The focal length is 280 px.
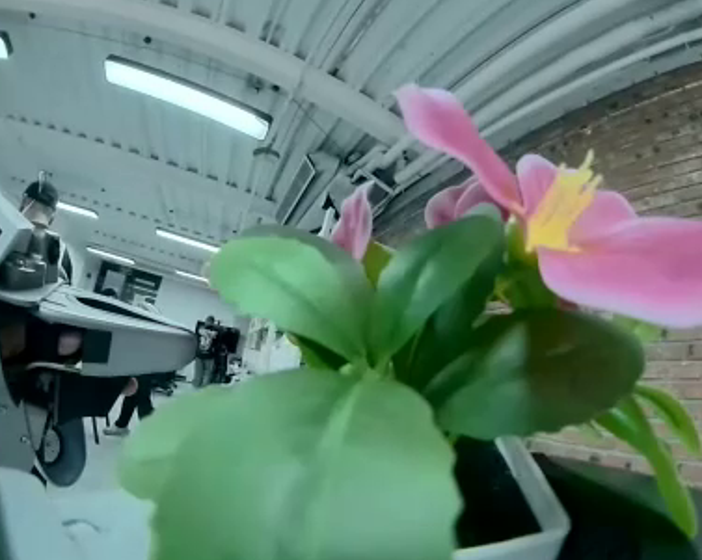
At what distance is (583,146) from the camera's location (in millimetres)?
962

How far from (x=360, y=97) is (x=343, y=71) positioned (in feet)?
0.675

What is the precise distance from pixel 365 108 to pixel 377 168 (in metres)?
0.425

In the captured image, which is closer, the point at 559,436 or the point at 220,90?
the point at 559,436

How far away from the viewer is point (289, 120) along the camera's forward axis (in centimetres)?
222.0

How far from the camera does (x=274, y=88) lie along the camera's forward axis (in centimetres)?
192.5

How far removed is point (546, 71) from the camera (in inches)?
36.94

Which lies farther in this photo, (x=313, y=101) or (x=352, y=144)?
(x=352, y=144)

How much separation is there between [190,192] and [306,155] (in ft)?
6.872

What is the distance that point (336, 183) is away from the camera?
227.9cm

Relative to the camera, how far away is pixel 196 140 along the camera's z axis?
2664 mm

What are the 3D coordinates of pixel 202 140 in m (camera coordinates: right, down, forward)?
(-1.505, -1.377, 2.653)

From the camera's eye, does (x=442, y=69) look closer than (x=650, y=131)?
No

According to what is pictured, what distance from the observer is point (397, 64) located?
1.548 meters

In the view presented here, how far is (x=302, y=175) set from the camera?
2448 millimetres

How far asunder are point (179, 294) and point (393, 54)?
4847 mm

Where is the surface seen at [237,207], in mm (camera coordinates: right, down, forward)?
(-1457, -927, 3614)

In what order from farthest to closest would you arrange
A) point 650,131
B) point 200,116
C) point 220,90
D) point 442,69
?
1. point 200,116
2. point 220,90
3. point 442,69
4. point 650,131

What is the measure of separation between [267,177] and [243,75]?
1.259m

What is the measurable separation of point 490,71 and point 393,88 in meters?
0.809

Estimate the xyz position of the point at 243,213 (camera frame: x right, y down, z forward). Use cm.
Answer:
(-141.4, -87.4, 370.4)

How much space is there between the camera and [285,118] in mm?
2212

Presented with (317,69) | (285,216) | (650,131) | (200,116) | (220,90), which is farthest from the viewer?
(285,216)
